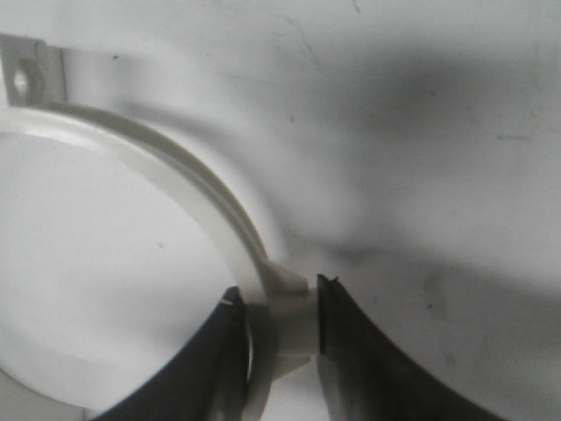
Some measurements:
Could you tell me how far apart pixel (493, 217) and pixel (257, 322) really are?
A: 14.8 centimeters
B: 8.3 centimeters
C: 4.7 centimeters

B

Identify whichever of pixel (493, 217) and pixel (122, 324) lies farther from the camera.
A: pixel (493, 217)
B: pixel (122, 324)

B

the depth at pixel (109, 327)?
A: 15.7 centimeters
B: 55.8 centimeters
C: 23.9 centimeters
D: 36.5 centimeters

A

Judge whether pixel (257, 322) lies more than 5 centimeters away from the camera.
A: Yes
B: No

A

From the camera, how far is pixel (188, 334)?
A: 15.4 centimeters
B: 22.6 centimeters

A

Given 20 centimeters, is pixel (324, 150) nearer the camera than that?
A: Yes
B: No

A

